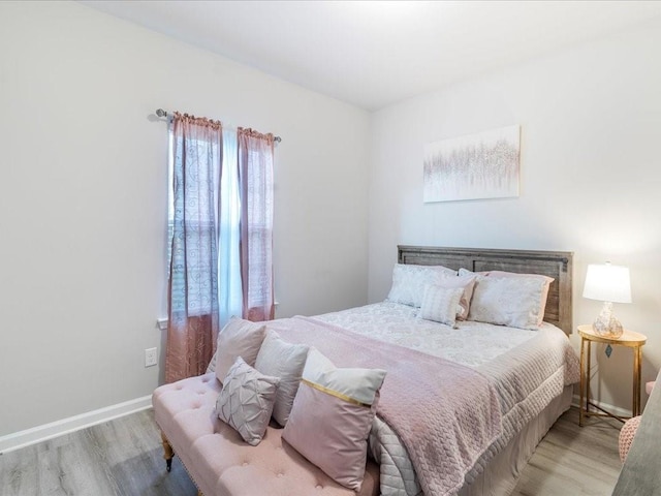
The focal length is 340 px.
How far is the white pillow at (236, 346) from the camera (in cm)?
181.8
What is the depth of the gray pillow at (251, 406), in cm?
142.1
